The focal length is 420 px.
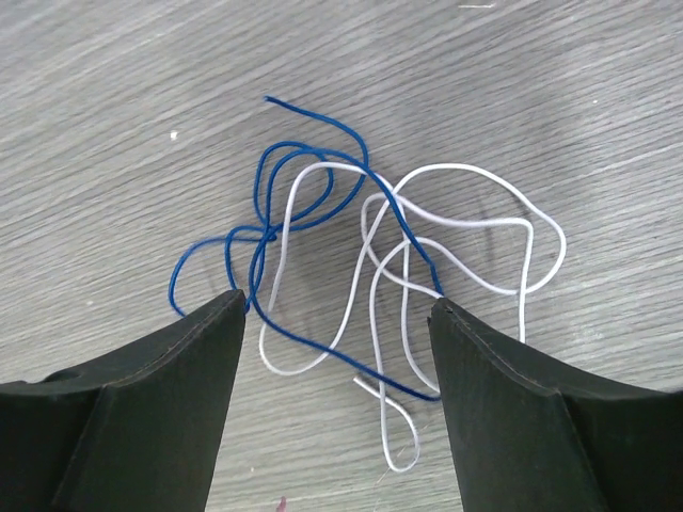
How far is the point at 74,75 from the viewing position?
0.183 m

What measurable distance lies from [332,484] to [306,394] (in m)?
0.045

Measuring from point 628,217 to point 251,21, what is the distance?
0.162 m

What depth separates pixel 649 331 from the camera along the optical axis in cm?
15.6

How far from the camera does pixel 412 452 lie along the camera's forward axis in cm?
18.1

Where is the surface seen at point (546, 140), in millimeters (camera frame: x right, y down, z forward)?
(75, -42, 153)

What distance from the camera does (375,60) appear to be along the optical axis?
0.159 metres

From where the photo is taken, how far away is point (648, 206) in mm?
150

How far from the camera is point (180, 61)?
173mm

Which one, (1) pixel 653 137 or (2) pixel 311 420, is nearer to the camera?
(1) pixel 653 137

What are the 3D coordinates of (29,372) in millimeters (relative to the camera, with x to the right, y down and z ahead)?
(-161, 60, 212)

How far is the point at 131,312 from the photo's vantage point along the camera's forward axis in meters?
0.195

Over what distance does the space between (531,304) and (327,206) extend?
9.0 centimetres

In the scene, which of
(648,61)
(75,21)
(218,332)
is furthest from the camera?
(75,21)

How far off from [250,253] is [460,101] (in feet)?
0.342

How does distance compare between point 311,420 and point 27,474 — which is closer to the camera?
point 27,474

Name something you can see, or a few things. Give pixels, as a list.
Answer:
- blue cable (328,189)
- white cable (470,223)

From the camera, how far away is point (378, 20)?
0.515 feet
